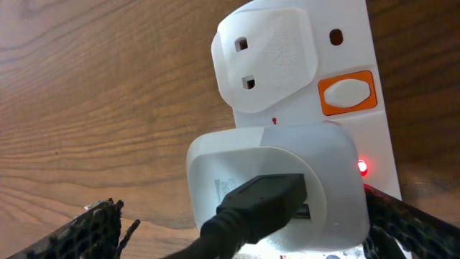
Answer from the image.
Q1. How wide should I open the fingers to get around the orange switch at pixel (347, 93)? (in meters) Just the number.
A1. 0.021

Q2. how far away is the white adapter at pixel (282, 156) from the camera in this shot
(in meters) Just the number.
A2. 0.075

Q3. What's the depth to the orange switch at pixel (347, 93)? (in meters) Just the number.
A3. 0.095

